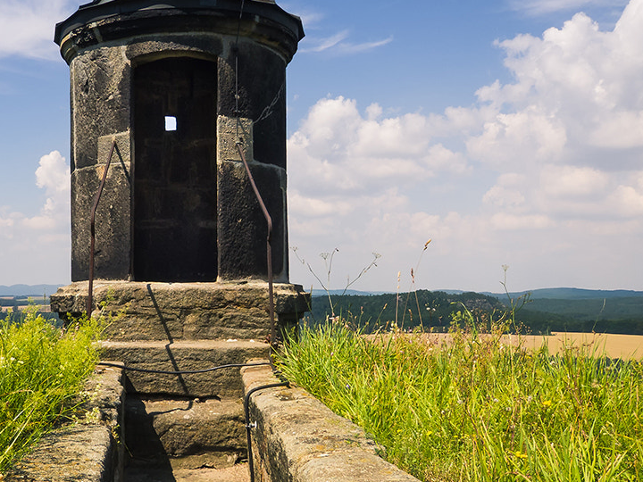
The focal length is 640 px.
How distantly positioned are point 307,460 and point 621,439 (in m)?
1.08

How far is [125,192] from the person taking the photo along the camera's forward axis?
5.20 m

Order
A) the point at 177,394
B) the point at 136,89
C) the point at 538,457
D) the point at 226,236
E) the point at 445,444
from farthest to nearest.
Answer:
the point at 136,89
the point at 226,236
the point at 177,394
the point at 445,444
the point at 538,457

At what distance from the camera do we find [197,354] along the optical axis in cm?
462

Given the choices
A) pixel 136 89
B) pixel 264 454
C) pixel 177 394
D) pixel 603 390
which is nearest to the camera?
pixel 603 390

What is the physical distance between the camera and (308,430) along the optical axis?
2.92m

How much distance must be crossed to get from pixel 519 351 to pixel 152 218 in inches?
172

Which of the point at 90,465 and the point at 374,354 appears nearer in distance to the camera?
the point at 90,465

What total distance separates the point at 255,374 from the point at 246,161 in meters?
1.87

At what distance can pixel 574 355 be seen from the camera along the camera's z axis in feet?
11.4

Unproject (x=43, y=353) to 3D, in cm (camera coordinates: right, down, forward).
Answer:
(-155, 62, 333)

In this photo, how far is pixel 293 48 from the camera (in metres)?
5.86

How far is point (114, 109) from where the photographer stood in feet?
17.1

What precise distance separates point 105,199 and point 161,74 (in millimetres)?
2236

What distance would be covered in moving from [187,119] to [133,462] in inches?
162

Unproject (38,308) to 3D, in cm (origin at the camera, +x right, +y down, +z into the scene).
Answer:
(-193, 45, 408)

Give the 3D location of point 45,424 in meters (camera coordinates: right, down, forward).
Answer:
(-1.27, 0.84, 2.73)

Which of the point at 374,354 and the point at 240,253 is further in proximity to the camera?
the point at 240,253

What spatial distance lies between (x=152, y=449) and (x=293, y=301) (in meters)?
1.69

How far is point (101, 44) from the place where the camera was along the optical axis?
206 inches

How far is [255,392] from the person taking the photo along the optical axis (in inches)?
157

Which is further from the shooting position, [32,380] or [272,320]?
[272,320]

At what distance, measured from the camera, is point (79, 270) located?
5.34 m
